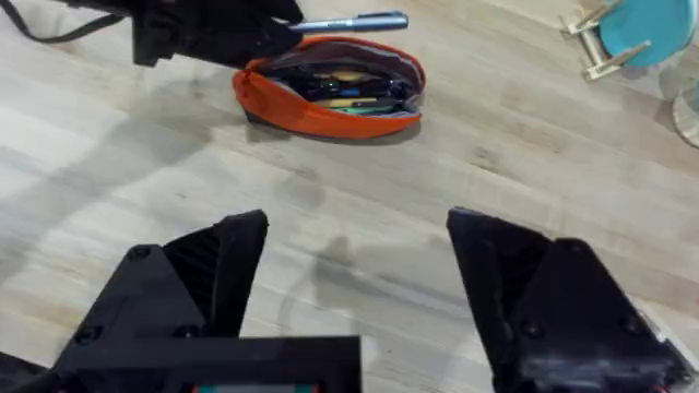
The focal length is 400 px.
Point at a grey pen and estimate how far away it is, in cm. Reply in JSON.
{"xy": [387, 21], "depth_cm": 32.1}
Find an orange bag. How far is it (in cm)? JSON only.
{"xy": [275, 107], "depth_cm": 45.1}
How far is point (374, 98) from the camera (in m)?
0.492
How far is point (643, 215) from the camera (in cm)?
53.5
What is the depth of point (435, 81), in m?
0.539
